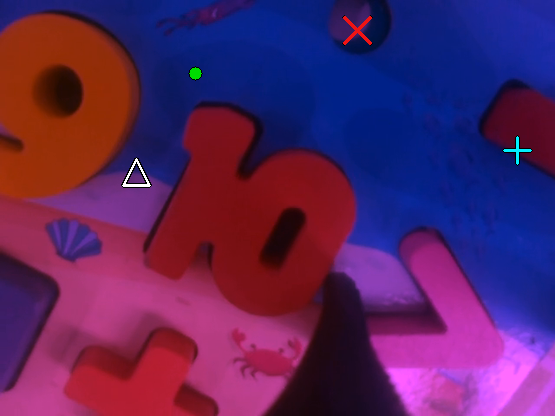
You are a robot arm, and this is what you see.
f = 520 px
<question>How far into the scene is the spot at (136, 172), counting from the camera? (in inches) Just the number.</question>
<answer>4.4</answer>
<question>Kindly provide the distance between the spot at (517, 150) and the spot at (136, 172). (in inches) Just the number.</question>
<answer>3.1</answer>
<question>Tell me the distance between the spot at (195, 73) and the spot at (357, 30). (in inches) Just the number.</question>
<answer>1.3</answer>
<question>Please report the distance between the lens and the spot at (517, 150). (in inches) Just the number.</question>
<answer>4.3</answer>
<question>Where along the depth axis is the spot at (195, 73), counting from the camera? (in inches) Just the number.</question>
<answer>4.2</answer>
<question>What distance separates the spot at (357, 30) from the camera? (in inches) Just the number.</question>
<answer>4.2</answer>
